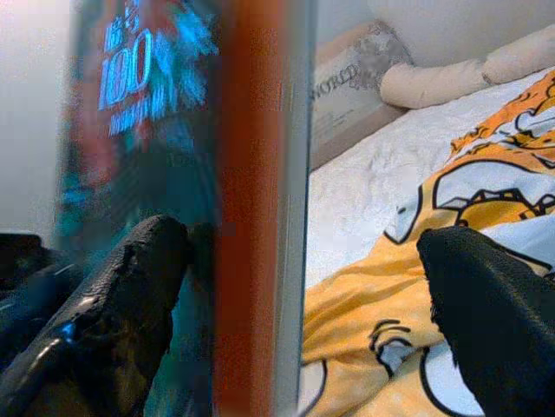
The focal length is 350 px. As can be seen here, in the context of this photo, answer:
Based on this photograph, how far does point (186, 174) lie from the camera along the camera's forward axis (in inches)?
4.27

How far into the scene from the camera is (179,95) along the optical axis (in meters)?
0.112

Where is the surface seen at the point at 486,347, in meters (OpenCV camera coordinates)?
(0.043, 0.029, 0.071)

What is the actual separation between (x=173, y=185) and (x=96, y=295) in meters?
0.055

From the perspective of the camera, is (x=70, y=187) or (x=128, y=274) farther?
(x=70, y=187)

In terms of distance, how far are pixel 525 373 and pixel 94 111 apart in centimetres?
18.4

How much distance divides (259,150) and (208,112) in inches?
0.75

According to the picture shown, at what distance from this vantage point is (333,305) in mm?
449

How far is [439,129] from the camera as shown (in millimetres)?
1044

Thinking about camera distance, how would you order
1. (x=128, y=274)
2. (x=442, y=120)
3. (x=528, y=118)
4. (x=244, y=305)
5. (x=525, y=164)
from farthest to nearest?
1. (x=442, y=120)
2. (x=528, y=118)
3. (x=525, y=164)
4. (x=244, y=305)
5. (x=128, y=274)

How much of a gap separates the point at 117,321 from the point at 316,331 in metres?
0.413

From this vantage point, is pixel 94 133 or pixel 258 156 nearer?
pixel 258 156

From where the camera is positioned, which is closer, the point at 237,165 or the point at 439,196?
the point at 237,165

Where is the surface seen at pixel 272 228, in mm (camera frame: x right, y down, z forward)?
(-1, 6, 103)

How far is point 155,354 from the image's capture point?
7.2cm

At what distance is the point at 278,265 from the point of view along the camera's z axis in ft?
0.335

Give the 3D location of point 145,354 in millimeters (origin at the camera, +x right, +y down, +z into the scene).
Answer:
(-26, 29, 68)

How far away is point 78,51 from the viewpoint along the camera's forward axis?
0.186 m

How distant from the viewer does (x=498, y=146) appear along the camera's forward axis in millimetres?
618

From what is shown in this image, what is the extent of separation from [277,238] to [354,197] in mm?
871

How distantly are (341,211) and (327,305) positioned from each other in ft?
1.591

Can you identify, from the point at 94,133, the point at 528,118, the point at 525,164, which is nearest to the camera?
the point at 94,133

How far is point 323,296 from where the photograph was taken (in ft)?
1.634
